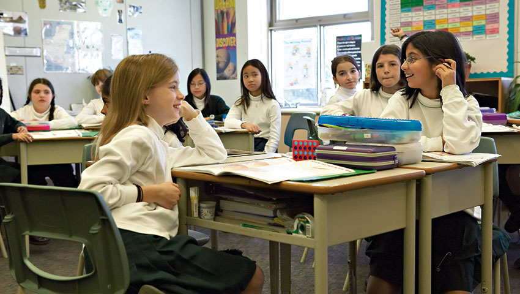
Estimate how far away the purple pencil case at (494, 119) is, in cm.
297.5
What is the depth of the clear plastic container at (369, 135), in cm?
152.7
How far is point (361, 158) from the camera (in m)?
1.423
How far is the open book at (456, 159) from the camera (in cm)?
162.8
